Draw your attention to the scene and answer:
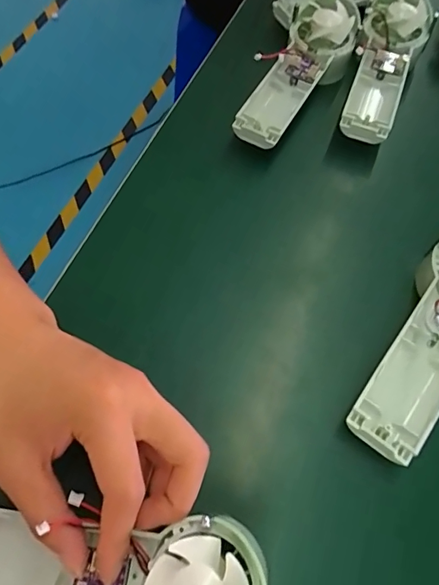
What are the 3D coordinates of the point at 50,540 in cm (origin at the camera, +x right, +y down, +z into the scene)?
(-8.0, 11.8, 21.1)

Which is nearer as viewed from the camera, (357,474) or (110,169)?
(357,474)

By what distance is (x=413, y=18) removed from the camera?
37.9 centimetres

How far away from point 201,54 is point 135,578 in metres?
1.084

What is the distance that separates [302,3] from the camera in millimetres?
391

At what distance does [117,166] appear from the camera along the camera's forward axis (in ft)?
4.584

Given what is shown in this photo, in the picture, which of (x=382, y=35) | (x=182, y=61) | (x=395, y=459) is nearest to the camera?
(x=395, y=459)

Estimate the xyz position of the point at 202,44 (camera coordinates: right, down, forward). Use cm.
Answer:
(-4.0, -58.7, 100.7)

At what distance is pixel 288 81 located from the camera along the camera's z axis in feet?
1.251

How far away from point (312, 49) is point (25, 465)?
0.395 meters

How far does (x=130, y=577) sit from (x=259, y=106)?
356mm

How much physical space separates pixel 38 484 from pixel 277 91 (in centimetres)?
34.6

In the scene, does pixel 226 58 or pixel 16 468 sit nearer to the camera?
pixel 16 468

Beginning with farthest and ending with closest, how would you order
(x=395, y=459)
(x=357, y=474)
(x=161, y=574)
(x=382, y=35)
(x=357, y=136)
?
(x=382, y=35)
(x=357, y=136)
(x=357, y=474)
(x=395, y=459)
(x=161, y=574)

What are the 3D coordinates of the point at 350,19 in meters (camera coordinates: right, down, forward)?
(0.116, -0.242, 0.372)

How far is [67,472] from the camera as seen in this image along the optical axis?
0.735 ft

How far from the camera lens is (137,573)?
0.739ft

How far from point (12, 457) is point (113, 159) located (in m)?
1.309

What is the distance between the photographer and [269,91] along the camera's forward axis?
1.245 ft

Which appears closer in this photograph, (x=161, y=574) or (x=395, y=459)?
(x=161, y=574)

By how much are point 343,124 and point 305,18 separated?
0.122m

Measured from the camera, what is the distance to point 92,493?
223 millimetres

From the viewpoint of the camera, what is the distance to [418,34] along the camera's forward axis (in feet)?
1.287
